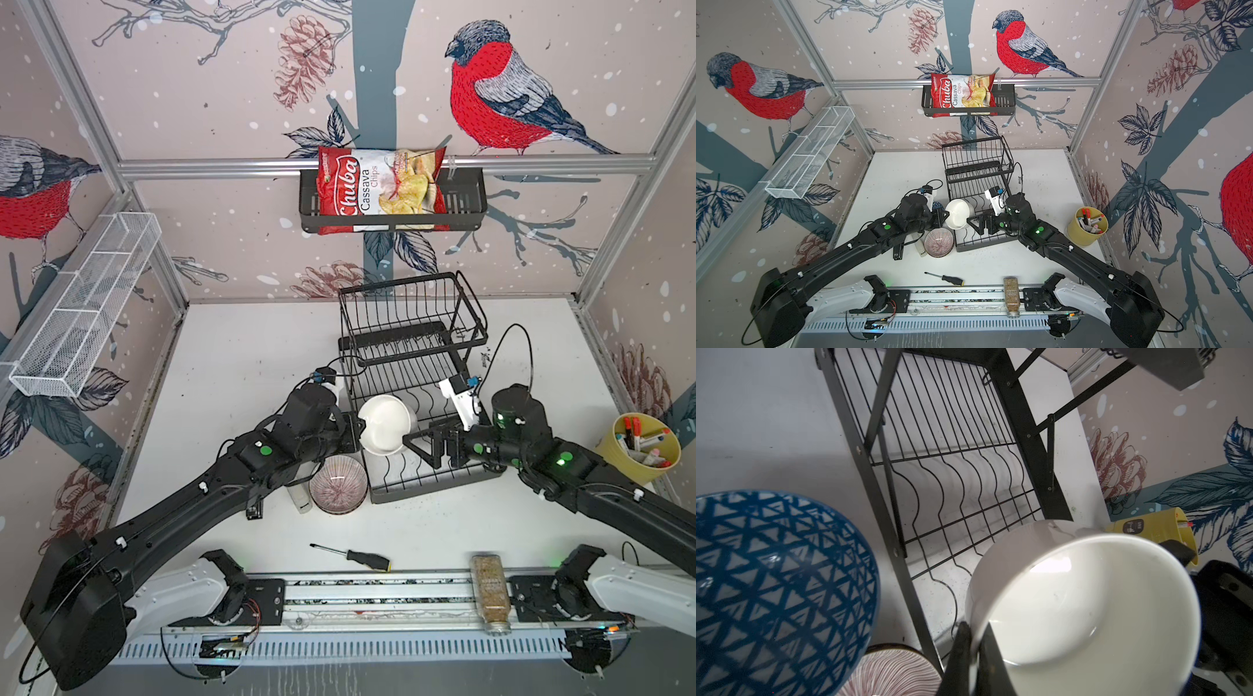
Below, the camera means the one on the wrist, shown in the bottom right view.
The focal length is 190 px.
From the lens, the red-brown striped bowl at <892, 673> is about 0.177 m away.
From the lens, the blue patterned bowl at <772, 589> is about 0.133 m away.
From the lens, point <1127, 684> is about 0.106 m away.
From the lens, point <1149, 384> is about 0.534 m away.
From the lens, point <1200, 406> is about 0.461 m away.
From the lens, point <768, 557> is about 0.133 m away.
